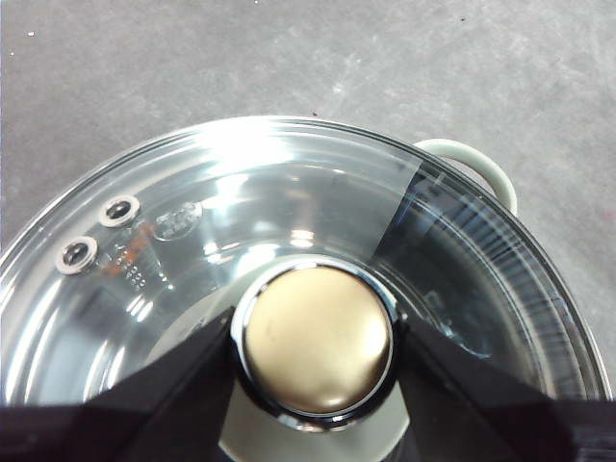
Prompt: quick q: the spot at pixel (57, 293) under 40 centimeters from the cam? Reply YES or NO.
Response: YES

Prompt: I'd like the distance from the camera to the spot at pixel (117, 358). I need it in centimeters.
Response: 20.6 centimeters

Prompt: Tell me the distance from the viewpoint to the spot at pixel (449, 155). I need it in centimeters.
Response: 24.4 centimeters

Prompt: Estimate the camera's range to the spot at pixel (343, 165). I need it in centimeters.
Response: 22.1 centimeters

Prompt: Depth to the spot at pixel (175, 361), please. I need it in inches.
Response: 3.7 inches

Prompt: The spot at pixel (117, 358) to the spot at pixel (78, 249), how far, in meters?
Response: 0.056 meters

